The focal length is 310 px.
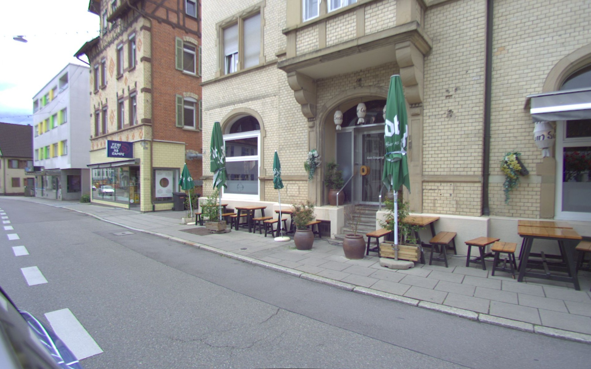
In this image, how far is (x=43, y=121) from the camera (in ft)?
119

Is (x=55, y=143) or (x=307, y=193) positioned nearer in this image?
(x=307, y=193)

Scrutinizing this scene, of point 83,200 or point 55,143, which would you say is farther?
point 55,143

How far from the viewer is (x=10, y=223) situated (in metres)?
14.1

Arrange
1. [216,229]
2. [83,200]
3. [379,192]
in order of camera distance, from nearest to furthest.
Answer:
[379,192], [216,229], [83,200]

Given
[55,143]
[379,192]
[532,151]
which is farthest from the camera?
[55,143]

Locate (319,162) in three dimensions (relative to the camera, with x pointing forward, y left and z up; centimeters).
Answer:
(856, -79, 57)

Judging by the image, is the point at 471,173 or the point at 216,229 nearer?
the point at 471,173

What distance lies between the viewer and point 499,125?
646 centimetres

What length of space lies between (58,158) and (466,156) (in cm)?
3732

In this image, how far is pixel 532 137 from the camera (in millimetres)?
6114

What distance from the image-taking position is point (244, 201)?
11.1m

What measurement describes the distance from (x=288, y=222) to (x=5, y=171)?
184ft

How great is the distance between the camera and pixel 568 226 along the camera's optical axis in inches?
230

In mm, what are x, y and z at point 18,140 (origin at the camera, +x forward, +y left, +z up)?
(48683, 43161, 6543)

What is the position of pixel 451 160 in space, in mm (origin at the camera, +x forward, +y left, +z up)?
(6647, -3480, 473)

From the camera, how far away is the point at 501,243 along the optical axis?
6.33 meters

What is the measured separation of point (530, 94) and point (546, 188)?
181 centimetres

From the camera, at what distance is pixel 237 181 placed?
42.4 feet

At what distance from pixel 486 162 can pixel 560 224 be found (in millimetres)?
1688

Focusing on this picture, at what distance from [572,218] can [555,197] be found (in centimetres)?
46

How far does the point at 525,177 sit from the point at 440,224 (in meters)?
1.81

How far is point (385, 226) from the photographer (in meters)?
7.43
